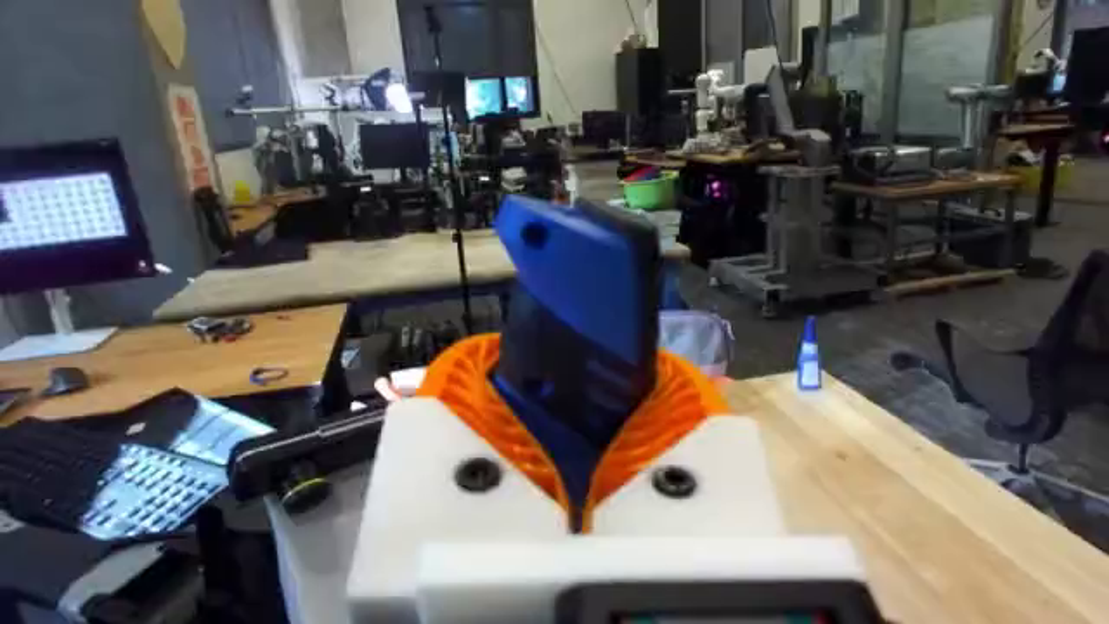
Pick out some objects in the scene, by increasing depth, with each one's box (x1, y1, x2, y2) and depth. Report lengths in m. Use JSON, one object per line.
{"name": "black keyboard", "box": [0, 419, 227, 539], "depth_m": 0.780}
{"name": "blue glue bottle", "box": [797, 315, 821, 392], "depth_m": 0.958}
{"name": "black computer mouse", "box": [42, 367, 90, 397], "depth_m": 1.352}
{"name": "black office chair", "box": [891, 251, 1109, 513], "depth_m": 1.539}
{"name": "computer monitor", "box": [0, 139, 156, 361], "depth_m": 1.591}
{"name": "black office chair", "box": [192, 187, 234, 255], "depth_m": 2.954}
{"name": "computer monitor", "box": [359, 123, 430, 170], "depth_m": 3.959}
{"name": "computer monitor", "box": [582, 111, 629, 149], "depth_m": 5.513}
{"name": "computer monitor", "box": [466, 78, 504, 120], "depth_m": 5.840}
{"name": "computer monitor", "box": [504, 76, 537, 116], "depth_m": 5.936}

